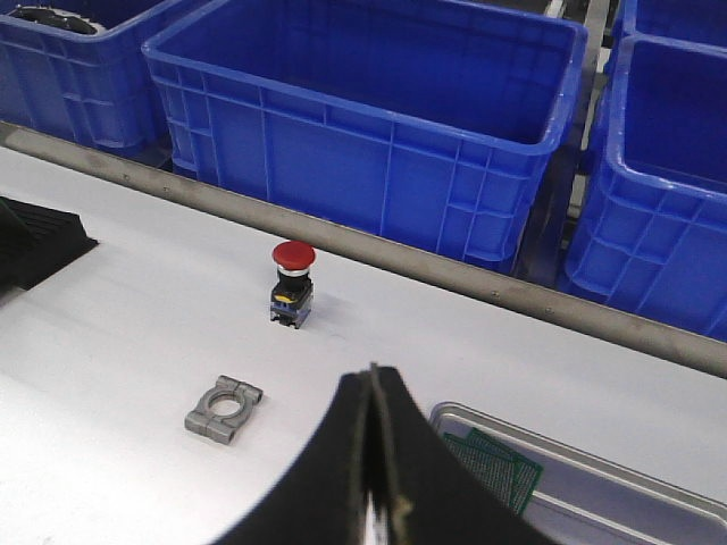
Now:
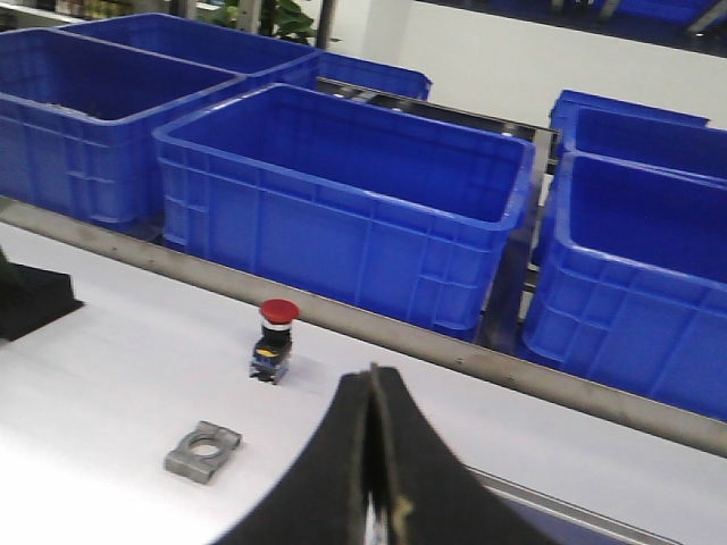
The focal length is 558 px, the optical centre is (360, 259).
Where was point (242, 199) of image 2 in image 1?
[250, 122]
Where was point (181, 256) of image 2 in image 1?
[193, 183]
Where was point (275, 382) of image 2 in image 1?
[297, 326]
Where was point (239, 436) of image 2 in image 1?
[259, 392]
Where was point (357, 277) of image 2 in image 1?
[380, 205]
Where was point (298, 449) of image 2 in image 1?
[320, 402]
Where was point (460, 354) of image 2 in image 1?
[494, 287]
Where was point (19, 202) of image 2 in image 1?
[22, 128]
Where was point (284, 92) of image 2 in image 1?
out of view
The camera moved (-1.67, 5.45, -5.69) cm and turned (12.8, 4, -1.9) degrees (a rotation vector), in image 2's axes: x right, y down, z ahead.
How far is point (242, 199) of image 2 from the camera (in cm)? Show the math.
Same point in image 1: (250, 122)
Lens distortion: small
With the camera's turn undone = (250, 122) rotated by (-12.8, -4, 1.9) degrees = (215, 244)
Shift in y = 244 - 199 = 45 px
Pixels from centre = 244 - 259 = -15 px
Depth = (focal length * move down - pixels from centre * move ahead) / shift = (558 * 5.45 - (-15) * (-5.69)) / 45 = (3041.1 - 85.35) / 45 = 2955.75 / 45 = 65.7 cm
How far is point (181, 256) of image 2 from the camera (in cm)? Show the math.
Same point in image 1: (193, 183)
Lens distortion: small
With the camera's turn undone = (193, 183) rotated by (-12.8, -4, 1.9) degrees = (151, 302)
Shift in y = 302 - 256 = 46 px
Pixels from centre = 302 - 259 = 43 px
Depth = (focal length * move down - pixels from centre * move ahead) / shift = (558 * 5.45 - 43 * (-5.69)) / 46 = (3041.1 - (-244.67)) / 46 = 3285.77 / 46 = 71.4 cm
